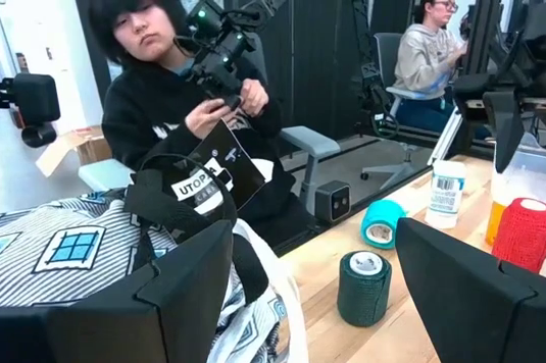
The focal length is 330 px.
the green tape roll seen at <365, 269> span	66mm
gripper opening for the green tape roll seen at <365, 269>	42mm
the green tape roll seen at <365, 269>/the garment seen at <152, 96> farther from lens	the garment
